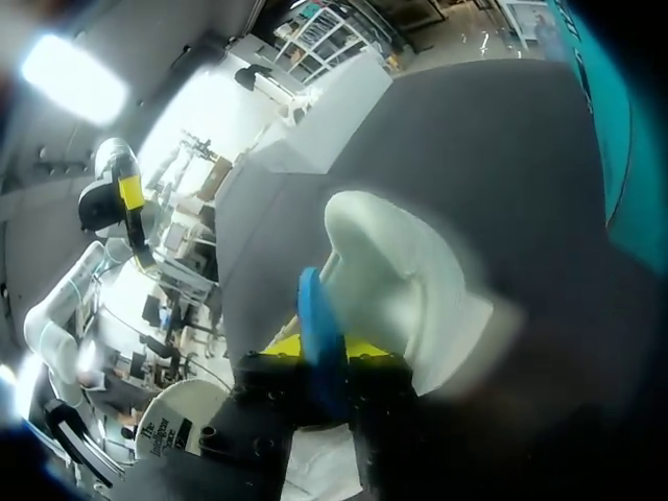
In three-dimensional space, how far apart are pixel (244, 290) and pixel (330, 214) (centimetres)?
Answer: 38.5
In three-dimensional space, how far apart are pixel (139, 292) and pixel (268, 302) (centimetres)?
Answer: 554.3
In three-dimensional space, how far apart are pixel (466, 411) and pixel (333, 117) (centimetres)?
Answer: 43.5
what is the distance from camera to pixel (268, 302) minus the distance to pixel (466, 411)
In centimetres, please.
Answer: 24.2
How far away from the viewer does pixel (244, 290) sit (centimetres)?
Answer: 43.1
